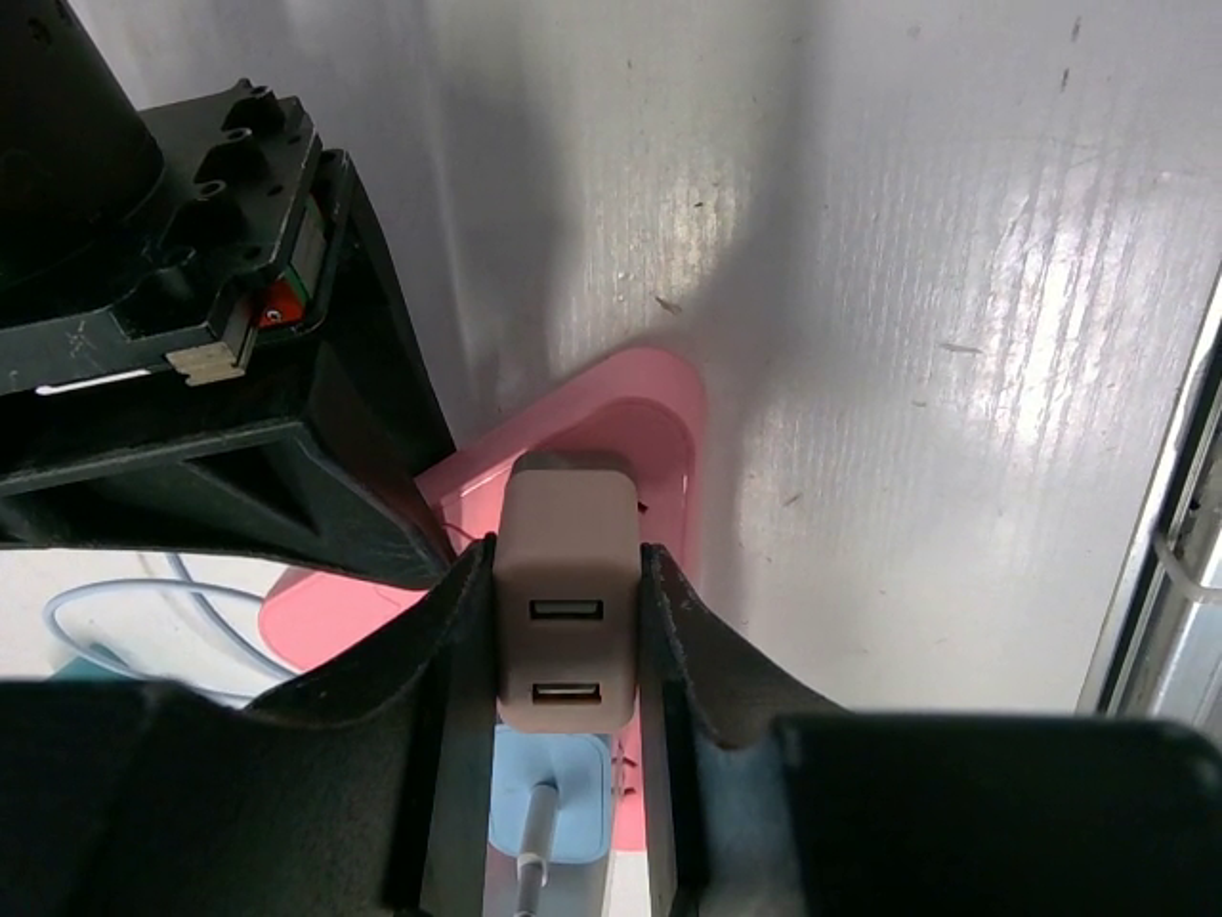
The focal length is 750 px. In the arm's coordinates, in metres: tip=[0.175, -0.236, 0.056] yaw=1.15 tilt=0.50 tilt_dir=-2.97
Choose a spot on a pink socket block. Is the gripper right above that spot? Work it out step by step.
Pink socket block: at (634, 405)
Where the gripper would land: (578, 552)
Offset right in the image ≈ 0.004 m
Offset up in the image ≈ 0.021 m
Image right, in the arm's axes = (cos(yaw), sin(yaw)) = (cos(1.15), sin(1.15)) = (0.408, 0.913)
Image up, in the arm's axes = (-sin(yaw), cos(yaw)) = (-0.913, 0.408)
Move = offset right * image right + offset up * image up = 0.004 * (0.408, 0.913) + 0.021 * (-0.913, 0.408) = (-0.018, 0.012) m
Target = tip + move = (0.175, -0.236) + (-0.018, 0.012) = (0.157, -0.224) m
Distance to move = sqrt((-0.018)^2 + 0.012^2) = 0.022 m
Lined up (within 0.02 m)? 0.022 >= 0.02, so no
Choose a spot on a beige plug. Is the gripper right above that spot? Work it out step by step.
Beige plug: at (566, 568)
Where the gripper would land: (578, 552)
Offset right in the image ≈ 0.004 m
Offset up in the image ≈ 0.009 m (as if seen from straight overhead; perspective puts the point's pixel below the landing spot)
Image right, in the arm's axes = (cos(yaw), sin(yaw)) = (cos(1.15), sin(1.15)) = (0.408, 0.913)
Image up, in the arm's axes = (-sin(yaw), cos(yaw)) = (-0.913, 0.408)
Move = offset right * image right + offset up * image up = 0.004 * (0.408, 0.913) + 0.009 * (-0.913, 0.408) = (-0.007, 0.007) m
Target = tip + move = (0.175, -0.236) + (-0.007, 0.007) = (0.168, -0.229) m
Distance to move = sqrt((-0.007)^2 + 0.007^2) = 0.010 m
Lined up (within 0.02 m)? 0.010 < 0.02, so yes
